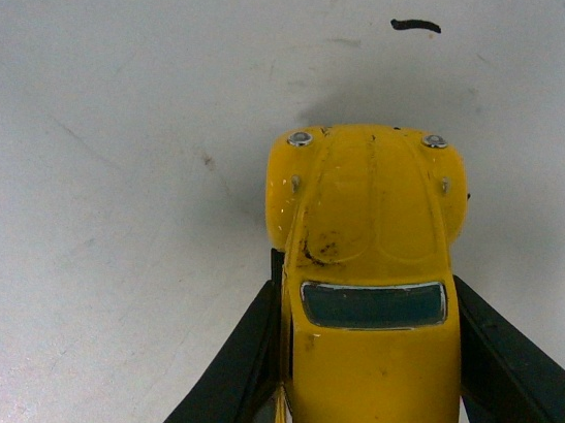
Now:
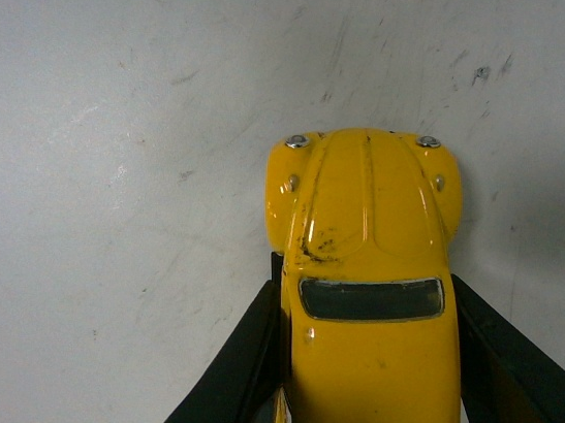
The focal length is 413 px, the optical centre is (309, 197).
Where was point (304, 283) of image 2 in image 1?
moved
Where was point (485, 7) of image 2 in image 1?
out of view
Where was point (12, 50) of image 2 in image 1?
out of view
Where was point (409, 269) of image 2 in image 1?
moved
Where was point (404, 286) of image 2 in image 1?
moved
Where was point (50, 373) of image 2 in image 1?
out of view
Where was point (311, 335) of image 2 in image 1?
moved
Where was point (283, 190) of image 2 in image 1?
moved
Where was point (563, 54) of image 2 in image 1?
out of view
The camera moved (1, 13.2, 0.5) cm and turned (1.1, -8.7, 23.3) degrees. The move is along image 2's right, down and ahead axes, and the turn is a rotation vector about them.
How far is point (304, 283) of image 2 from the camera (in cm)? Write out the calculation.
In image 1: it moved, so can't triangulate
Depth by eye ≈ 8.4 cm
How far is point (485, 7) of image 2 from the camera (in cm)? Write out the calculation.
In image 1: out of view, so can't triangulate
Depth by eye ≈ 11.3 cm
